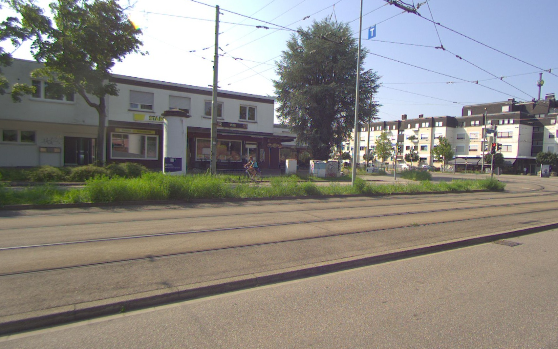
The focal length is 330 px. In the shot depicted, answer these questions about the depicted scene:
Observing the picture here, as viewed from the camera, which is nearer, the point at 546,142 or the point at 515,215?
the point at 515,215

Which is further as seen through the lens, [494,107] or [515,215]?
[494,107]

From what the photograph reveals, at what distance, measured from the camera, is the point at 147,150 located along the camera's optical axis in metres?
28.8

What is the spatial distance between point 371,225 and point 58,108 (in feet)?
78.4

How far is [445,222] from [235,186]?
7.10 m

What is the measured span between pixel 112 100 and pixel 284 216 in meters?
21.6

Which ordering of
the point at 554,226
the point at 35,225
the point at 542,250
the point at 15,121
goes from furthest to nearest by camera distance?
the point at 15,121, the point at 554,226, the point at 35,225, the point at 542,250

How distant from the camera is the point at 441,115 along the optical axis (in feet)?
255

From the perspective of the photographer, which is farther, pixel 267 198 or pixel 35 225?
pixel 267 198

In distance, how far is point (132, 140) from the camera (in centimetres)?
3304

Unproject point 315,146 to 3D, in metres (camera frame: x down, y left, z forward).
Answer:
(-3.62, -4.87, 44.14)

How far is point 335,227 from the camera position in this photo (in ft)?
24.2

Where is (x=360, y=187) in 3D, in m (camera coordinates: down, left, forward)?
(0.58, -3.70, 14.91)

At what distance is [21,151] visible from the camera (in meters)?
24.1

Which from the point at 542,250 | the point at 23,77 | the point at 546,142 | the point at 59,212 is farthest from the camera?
the point at 546,142

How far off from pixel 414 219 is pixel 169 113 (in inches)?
644

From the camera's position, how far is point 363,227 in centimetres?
745

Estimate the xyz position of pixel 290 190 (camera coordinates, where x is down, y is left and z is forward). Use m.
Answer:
(0.60, -0.43, 12.97)

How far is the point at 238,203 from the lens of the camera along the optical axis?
10451mm

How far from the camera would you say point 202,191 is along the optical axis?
11.1 metres

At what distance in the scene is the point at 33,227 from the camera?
6486 mm

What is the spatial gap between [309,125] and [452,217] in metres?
37.1

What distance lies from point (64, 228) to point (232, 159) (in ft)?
86.0
